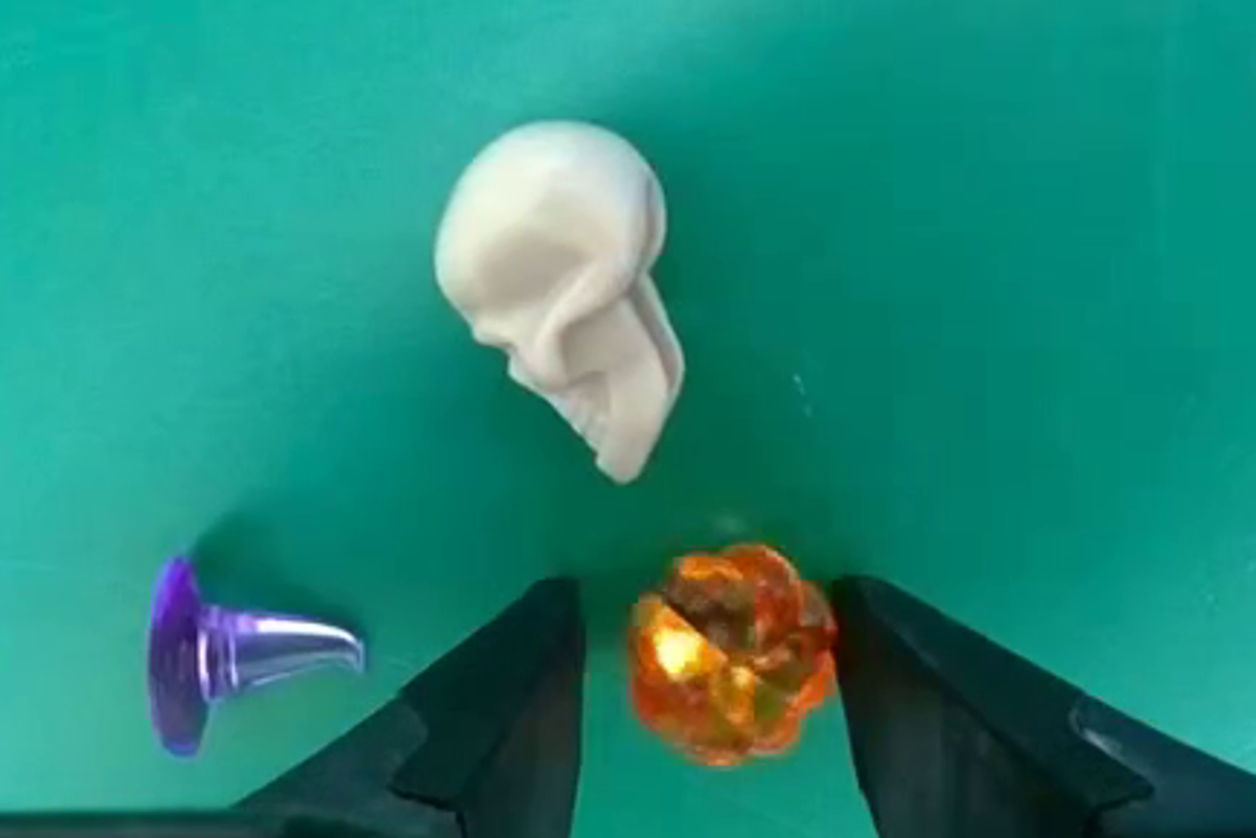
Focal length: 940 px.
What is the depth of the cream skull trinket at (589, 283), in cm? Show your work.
Physical span ≈ 2.1 cm
Edges: (506, 364), (667, 209)
Span in pixels = √((667 - 506)² + (364 - 209)²) = 223 px
Distance = focal length · physical span / span in pixels = 940 · 2.1 / 223 = 8.9 cm
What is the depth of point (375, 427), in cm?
10.0
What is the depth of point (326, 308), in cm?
9.6
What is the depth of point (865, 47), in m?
0.089
